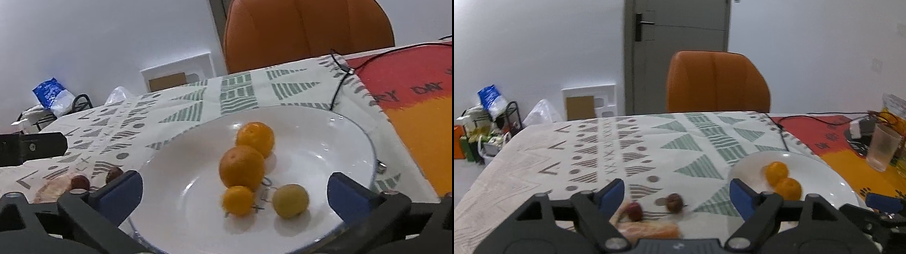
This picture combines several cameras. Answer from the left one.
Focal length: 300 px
### The small orange fruit seen at <238, 200> width? In cm, please.
2.5

### How wide does the hand have to open to take the yellow-green fruit seen at <290, 201>? In cm, please.
2.8

### Is the plate seen at <326, 223> nearer the camera than the large orange seen at <242, 167>, or is it the reverse?
plate

